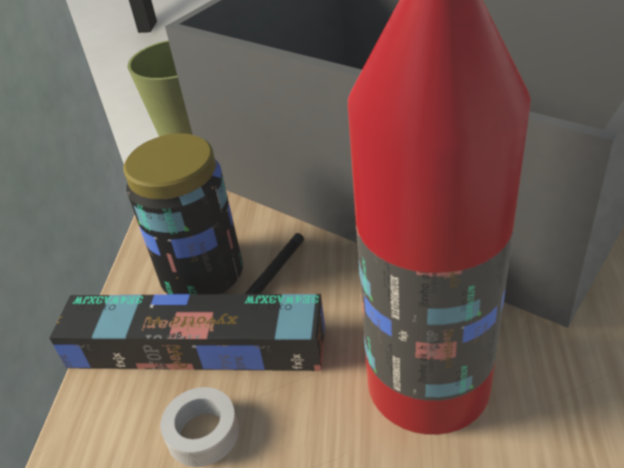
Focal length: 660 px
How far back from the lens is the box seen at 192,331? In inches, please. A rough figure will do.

~19 inches

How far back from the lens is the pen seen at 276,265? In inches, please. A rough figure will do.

~22 inches

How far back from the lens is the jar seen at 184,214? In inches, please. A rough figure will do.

~19 inches

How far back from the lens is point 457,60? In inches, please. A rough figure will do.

~11 inches

